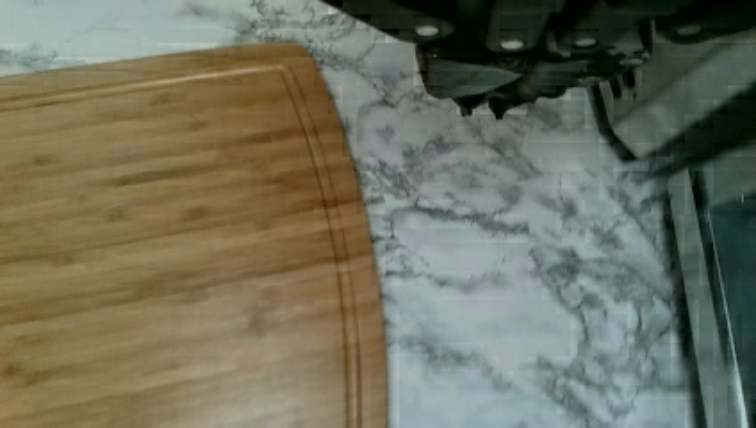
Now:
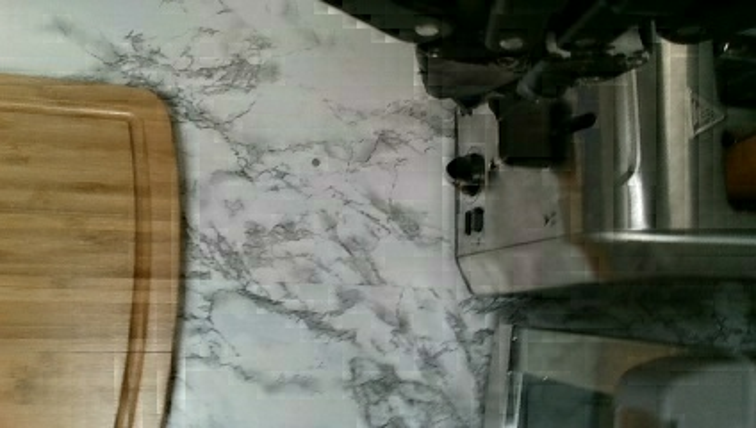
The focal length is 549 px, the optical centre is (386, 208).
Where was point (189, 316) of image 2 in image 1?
[376, 238]
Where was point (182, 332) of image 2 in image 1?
[374, 253]
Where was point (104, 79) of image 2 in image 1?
[245, 44]
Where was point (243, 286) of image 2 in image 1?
[414, 202]
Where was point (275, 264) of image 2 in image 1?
[437, 177]
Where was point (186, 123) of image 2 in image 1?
[324, 70]
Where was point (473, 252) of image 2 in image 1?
[629, 109]
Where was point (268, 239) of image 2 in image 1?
[424, 156]
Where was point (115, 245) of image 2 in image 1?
[300, 182]
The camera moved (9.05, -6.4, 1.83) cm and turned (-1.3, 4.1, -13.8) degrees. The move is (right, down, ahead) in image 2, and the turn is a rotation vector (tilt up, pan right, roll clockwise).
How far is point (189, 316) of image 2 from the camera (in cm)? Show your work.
Match in image 1: (376, 238)
Lens distortion: small
Without the rotation = (376, 238) rotated by (1.3, -4.1, 13.8) degrees = (332, 218)
Disparity in x = 332 − 189 = 143 px
Pixels from centre = 332 − 386 = -54 px
Depth = (focal length × move right − pixels from centre × move ahead) / disparity = (549 × 9.05 − (-54) × 1.83) / 143 = (4968.45 − (-98.82)) / 143 = 5067.27 / 143 = 35.4 cm
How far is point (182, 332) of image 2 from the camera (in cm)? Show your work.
Match in image 1: (374, 253)
Lens distortion: small
Without the rotation = (374, 253) rotated by (1.3, -4.1, 13.8) degrees = (326, 232)
Disparity in x = 326 − 182 = 144 px
Pixels from centre = 326 − 386 = -60 px
Depth = (focal length × move right − pixels from centre × move ahead) / disparity = (549 × 9.05 − (-60) × 1.83) / 144 = (4968.45 − (-109.8)) / 144 = 5078.25 / 144 = 35.3 cm
